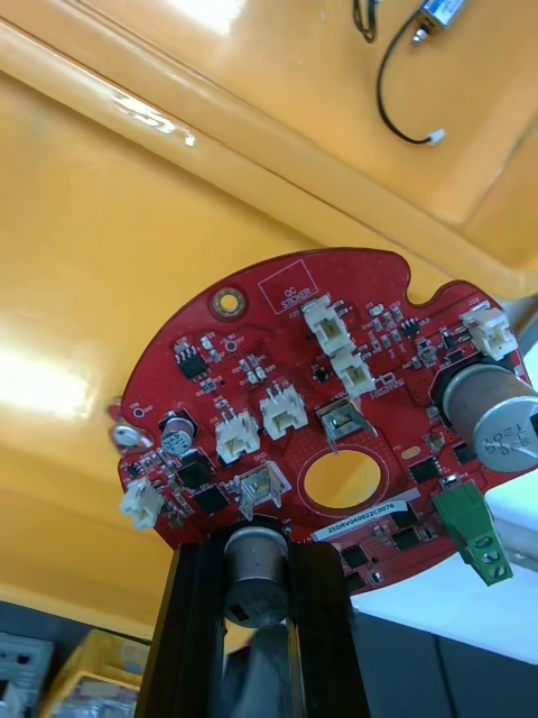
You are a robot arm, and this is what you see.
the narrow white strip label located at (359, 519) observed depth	12 cm
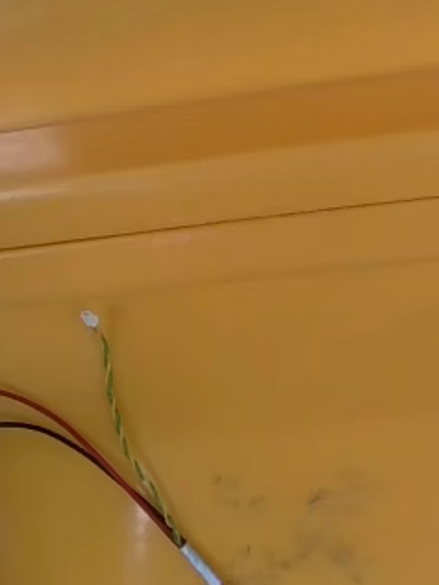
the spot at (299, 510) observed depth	28 cm
